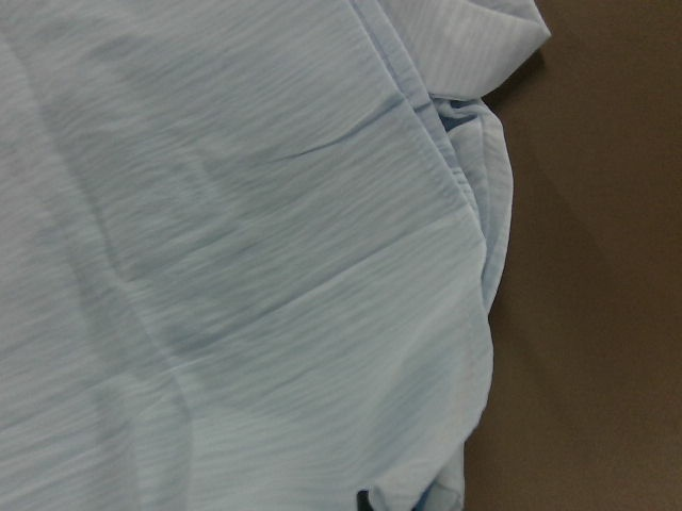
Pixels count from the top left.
**Question:** Distance of the surface at [368, 442] from camera < 16 centimetres? Reply YES or NO.
**Answer:** NO

**Question:** Determine whether the surface at [1, 266] is positioned at a distance of less than 56 centimetres from the camera. Reply YES or NO.
**Answer:** YES

**Question:** How far away from the viewer does the surface at [623, 474] sit? Give it in cm.
**Answer:** 21.4

**Question:** What distance is the surface at [386, 269] from the camera at? Give it in cm.
**Answer:** 22.8

